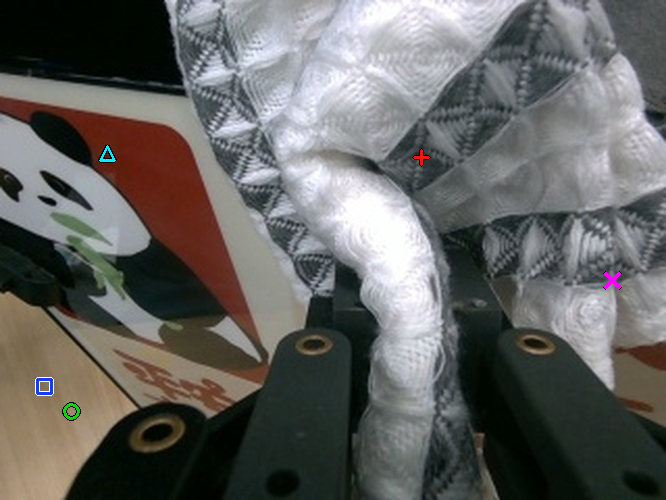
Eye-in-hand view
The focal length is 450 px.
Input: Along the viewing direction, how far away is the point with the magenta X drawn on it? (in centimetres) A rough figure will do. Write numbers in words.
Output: eight centimetres
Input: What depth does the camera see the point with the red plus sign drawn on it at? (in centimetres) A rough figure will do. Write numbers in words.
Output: seven centimetres
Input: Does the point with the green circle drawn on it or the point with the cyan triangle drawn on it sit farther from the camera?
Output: the point with the green circle drawn on it
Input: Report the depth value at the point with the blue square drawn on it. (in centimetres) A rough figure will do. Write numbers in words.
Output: forty-two centimetres
